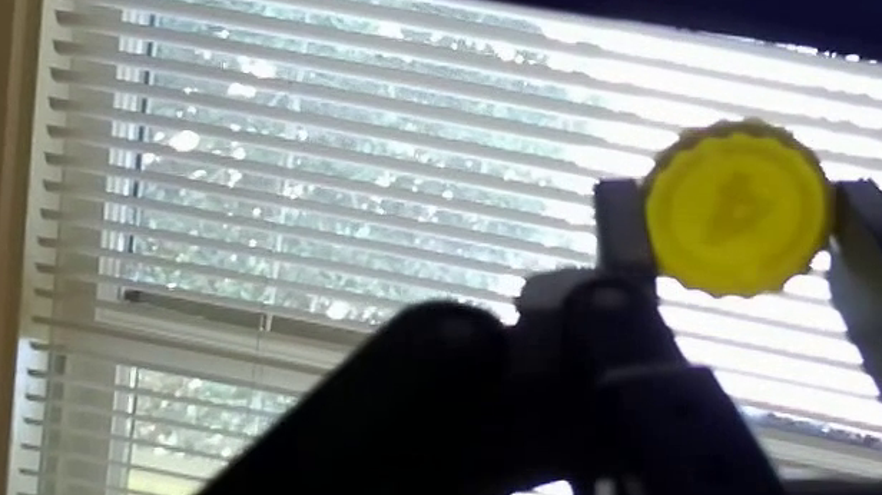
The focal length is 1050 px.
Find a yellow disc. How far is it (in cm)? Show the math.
Position in the image: (738, 188)
Edge pixels: (738, 122), (738, 295)
Apparent size = 295 - 122 = 173 px
Physical size ≈ 2.7 cm
Distance = focal length * physical size / apparent size = 1050 * 2.7 / 173 = 16.4 cm
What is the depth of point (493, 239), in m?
0.77
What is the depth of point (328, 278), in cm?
78.6
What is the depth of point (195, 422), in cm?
82.5
